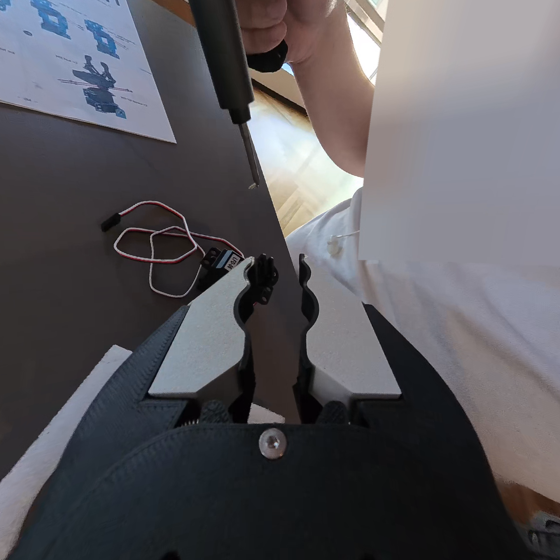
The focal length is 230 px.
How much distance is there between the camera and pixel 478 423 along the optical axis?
0.160 m

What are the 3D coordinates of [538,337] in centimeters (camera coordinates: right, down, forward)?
(16.0, 3.6, 14.6)

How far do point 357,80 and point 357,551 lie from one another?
34.3cm

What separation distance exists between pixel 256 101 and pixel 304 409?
3410mm

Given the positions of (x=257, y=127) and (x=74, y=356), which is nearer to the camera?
(x=74, y=356)

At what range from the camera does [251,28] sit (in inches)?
6.28

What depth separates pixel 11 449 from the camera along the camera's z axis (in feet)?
0.335

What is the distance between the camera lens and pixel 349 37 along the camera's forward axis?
0.728ft

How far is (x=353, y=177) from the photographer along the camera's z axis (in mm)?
3289

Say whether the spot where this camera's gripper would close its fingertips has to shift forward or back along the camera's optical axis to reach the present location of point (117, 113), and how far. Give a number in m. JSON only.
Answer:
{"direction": "forward", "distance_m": 0.063}

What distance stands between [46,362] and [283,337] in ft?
0.490

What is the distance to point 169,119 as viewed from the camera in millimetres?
251

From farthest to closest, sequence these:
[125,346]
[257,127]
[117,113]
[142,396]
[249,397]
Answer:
[257,127] → [117,113] → [249,397] → [125,346] → [142,396]

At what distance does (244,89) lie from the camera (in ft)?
0.328

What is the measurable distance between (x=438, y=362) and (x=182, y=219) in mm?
234

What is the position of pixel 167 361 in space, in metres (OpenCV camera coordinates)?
(-0.035, 0.025, 0.072)

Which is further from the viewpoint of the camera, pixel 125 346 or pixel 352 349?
pixel 125 346

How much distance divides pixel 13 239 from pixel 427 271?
279 mm

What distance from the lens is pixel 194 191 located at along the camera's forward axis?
225 millimetres

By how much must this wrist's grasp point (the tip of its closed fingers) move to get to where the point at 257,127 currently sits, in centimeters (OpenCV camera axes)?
(-24.0, -160.9, 234.5)

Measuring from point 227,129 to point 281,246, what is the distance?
178 millimetres

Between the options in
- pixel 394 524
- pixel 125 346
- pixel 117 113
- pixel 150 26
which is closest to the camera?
pixel 394 524

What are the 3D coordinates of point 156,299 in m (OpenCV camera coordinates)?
(-0.085, 0.014, 0.162)

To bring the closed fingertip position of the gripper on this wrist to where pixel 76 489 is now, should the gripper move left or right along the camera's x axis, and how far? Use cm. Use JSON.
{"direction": "left", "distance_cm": 4.0}

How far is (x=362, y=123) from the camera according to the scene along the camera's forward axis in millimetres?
288

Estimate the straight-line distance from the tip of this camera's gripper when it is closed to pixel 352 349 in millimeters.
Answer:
89

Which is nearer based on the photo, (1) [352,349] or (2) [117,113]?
(1) [352,349]
